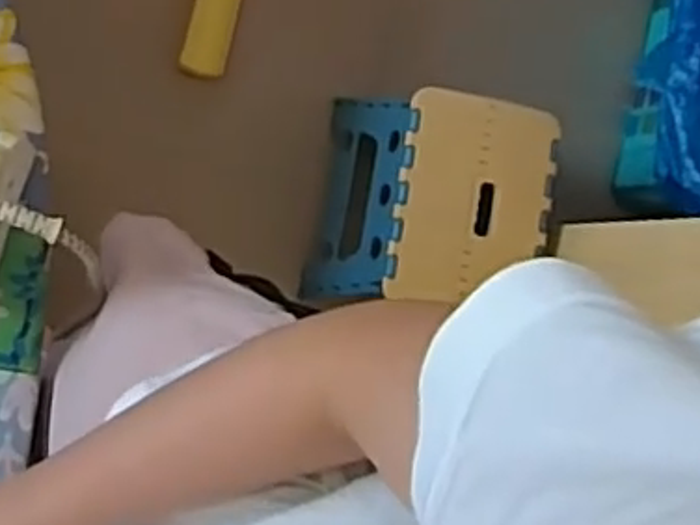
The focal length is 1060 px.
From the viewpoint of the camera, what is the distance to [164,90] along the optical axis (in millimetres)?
1287

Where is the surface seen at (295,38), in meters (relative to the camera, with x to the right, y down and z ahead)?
(-0.072, -0.289, 1.363)

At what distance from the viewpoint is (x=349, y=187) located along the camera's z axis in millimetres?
1381

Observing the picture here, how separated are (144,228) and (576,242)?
2.161ft

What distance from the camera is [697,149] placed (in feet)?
4.33

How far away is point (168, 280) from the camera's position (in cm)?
62.8

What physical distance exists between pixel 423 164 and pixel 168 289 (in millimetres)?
669

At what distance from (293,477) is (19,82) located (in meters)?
0.36

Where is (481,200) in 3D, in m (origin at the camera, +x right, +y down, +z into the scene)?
(0.148, -0.073, 1.273)

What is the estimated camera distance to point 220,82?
132.4 cm

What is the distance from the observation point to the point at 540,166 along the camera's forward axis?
128.6 cm

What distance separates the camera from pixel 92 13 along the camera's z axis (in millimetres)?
1239

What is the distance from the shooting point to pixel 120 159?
1242 mm

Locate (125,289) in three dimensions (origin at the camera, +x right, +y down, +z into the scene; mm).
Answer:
(-134, 16, 624)

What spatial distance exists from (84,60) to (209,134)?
18.2cm

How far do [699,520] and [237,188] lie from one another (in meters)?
1.12

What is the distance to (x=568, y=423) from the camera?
0.871 feet
